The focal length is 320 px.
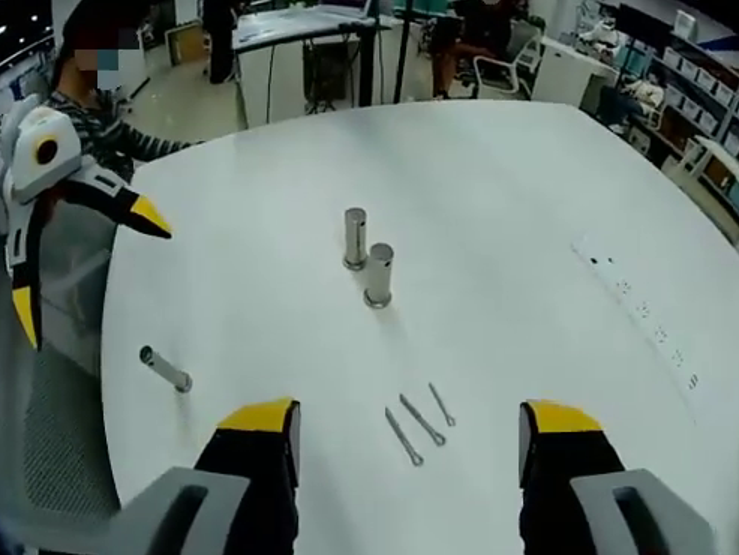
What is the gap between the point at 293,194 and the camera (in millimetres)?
388

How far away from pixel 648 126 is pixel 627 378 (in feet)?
13.358

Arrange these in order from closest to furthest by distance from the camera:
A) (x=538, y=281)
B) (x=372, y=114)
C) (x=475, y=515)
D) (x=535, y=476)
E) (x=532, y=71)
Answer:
(x=535, y=476) → (x=475, y=515) → (x=538, y=281) → (x=372, y=114) → (x=532, y=71)

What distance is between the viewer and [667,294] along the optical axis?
30.4cm

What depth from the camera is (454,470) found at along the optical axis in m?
0.202

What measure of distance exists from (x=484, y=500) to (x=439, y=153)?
18.01 inches

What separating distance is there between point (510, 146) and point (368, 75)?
0.432 m

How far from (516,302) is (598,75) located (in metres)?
3.577

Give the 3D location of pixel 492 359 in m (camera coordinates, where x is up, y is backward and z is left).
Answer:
(-0.073, -0.260, -0.107)

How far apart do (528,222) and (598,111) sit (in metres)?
3.568

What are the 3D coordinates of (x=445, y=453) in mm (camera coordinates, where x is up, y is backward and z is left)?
(-135, -211, -55)

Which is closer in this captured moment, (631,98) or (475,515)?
(475,515)

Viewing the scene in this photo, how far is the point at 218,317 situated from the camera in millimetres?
277

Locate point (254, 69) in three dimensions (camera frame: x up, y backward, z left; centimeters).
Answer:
(127.3, -158.1, 74.8)

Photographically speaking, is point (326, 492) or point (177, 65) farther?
point (177, 65)

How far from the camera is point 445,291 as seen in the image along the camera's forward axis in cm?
30.4

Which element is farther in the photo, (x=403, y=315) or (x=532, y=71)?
(x=532, y=71)

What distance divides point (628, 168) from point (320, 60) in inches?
88.76

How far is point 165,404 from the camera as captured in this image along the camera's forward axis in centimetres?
22.0

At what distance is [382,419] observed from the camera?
0.228m

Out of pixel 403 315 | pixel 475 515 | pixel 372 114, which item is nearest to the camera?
pixel 475 515

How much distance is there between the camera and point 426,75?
6.860 feet

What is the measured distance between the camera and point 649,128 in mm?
2328
